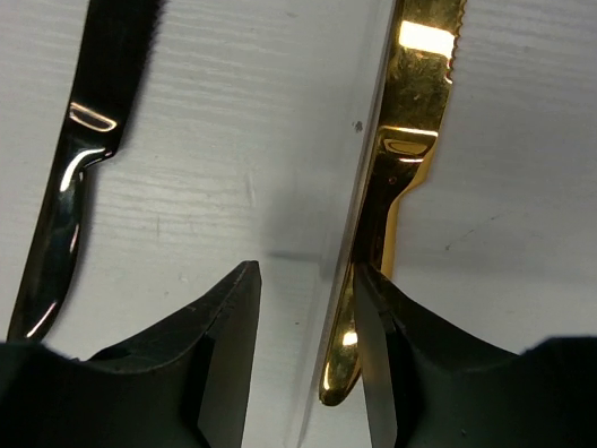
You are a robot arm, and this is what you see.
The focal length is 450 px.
Operator: What's the depth to the black knife at (84, 144)? Tell me briefly.
Robot: Maybe 14 centimeters.
Operator: Relative to the spot at pixel (550, 235), how far back does the spot at pixel (112, 301) sit? Answer in a sentence.
Robot: The spot at pixel (112, 301) is 3 centimeters farther back.
Operator: depth of the thin white chopstick at (360, 190)
Tell me briefly.
Robot: Looks like 15 centimeters.
Operator: camera to the spot at pixel (338, 234) distance pls
Tell me briefly.
Robot: Somewhere near 15 centimeters.
